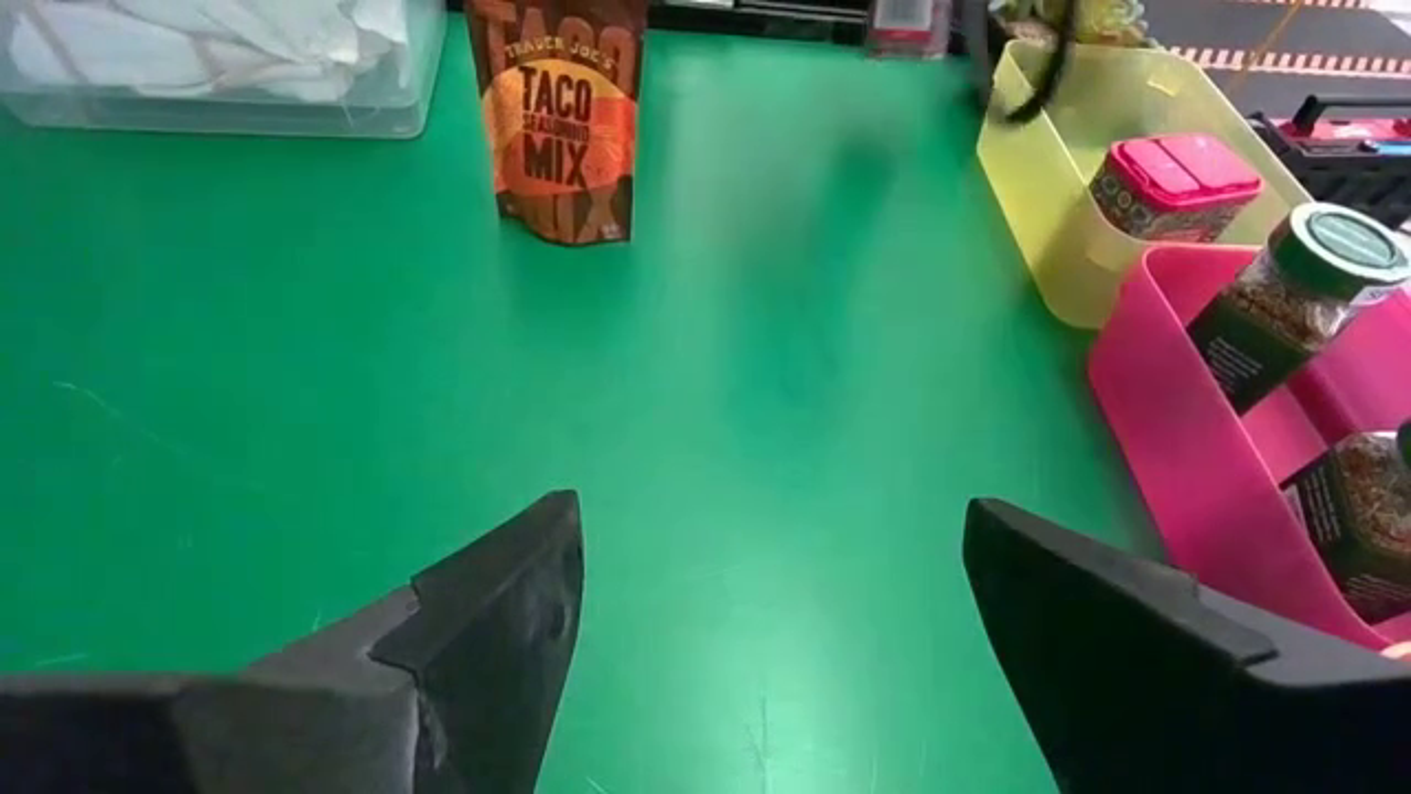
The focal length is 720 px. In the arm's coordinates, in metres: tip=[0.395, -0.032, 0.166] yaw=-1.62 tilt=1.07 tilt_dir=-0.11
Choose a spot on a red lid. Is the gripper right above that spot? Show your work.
Red lid: at (1182, 168)
Going straight down, the gripper lands at: (689, 782)
Offset right in the image ≈ 0.219 m
Offset up in the image ≈ 0.248 m
Image right, in the arm's axes = (cos(yaw), sin(yaw)) = (cos(-1.62), sin(-1.62)) = (-0.049, -0.999)
Image up, in the arm's axes = (-sin(yaw), cos(yaw)) = (0.999, -0.049)
Move = offset right × image right + offset up × image up = 0.219 × (-0.049, -0.999) + 0.248 × (0.999, -0.049) = (0.237, -0.231) m
Target = tip + move = (0.395, -0.032) + (0.237, -0.231) = (0.632, -0.263) m
Distance to move = √(0.237² + (-0.231)²) = 0.331 m
Lined up (within 0.02 m)? 0.331 ≥ 0.02, so no
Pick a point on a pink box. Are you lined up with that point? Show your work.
Pink box: at (1213, 459)
Going straight down, the gripper lands at: (689, 782)
Offset right in the image ≈ 0.200 m
Offset up in the image ≈ 0.109 m
Image right, in the arm's axes = (cos(yaw), sin(yaw)) = (cos(-1.62), sin(-1.62)) = (-0.049, -0.999)
Image up, in the arm's axes = (-sin(yaw), cos(yaw)) = (0.999, -0.049)
Move = offset right × image right + offset up × image up = 0.200 × (-0.049, -0.999) + 0.109 × (0.999, -0.049) = (0.099, -0.205) m
Target = tip + move = (0.395, -0.032) + (0.099, -0.205) = (0.494, -0.237) m
Distance to move = √(0.099² + (-0.205)²) = 0.228 m
Lined up (within 0.02 m)? 0.228 ≥ 0.02, so no
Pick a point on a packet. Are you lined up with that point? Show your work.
Packet: at (556, 47)
Going straight down, the gripper lands at: (689, 782)
Offset right in the image ≈ -0.076 m
Offset up in the image ≈ 0.260 m
Image right, in the arm's axes = (cos(yaw), sin(yaw)) = (cos(-1.62), sin(-1.62)) = (-0.049, -0.999)
Image up, in the arm's axes = (-sin(yaw), cos(yaw)) = (0.999, -0.049)
Move = offset right × image right + offset up × image up = -0.076 × (-0.049, -0.999) + 0.260 × (0.999, -0.049) = (0.263, 0.063) m
Target = tip + move = (0.395, -0.032) + (0.263, 0.063) = (0.658, 0.031) m
Distance to move = √(0.263² + 0.063²) = 0.270 m
Lined up (within 0.02 m)? 0.270 ≥ 0.02, so no
